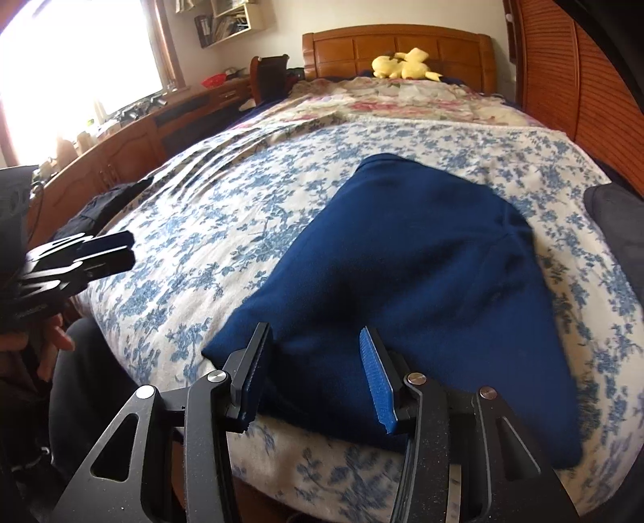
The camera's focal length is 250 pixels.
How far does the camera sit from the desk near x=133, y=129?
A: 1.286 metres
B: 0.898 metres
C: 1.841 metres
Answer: B
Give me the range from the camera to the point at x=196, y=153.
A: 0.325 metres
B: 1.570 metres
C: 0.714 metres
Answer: C
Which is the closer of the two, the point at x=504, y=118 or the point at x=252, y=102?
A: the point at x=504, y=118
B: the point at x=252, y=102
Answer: A
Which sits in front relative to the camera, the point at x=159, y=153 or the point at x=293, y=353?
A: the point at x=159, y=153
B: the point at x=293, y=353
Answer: B
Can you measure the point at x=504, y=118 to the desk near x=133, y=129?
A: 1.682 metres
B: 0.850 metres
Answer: A
